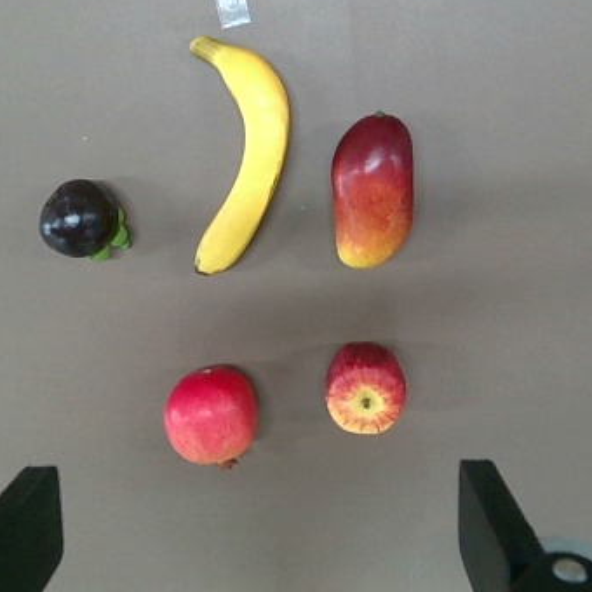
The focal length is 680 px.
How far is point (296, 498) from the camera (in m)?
0.631
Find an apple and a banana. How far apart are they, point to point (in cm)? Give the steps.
Apple: pixel (366, 389), depth ~ 54.2 cm
Banana: pixel (251, 157), depth ~ 52.4 cm
Difference across the image ~ 20.5 cm
Depth difference = 54.2 - 52.4 = 1.8 cm
Straight-line distance = sqrt(difference across the image**2 + depth difference**2) = sqrt(20.5**2 + 1.8**2) = 20.6 cm
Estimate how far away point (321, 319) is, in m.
0.587
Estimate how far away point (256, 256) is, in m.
0.577
